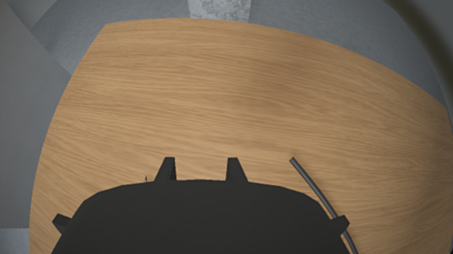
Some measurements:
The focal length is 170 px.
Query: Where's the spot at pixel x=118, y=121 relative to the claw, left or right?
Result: Left
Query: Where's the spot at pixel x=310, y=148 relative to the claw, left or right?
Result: Right
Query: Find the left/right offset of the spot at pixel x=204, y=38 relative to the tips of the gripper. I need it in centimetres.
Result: 0.4 centimetres to the right
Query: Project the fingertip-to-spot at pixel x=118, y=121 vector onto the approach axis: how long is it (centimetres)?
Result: 8.9 centimetres
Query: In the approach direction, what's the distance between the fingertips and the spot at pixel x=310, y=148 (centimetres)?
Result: 5.4 centimetres
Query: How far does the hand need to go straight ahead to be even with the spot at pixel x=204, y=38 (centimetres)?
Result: 16.3 centimetres
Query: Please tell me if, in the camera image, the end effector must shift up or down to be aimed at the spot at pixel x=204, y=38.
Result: Up
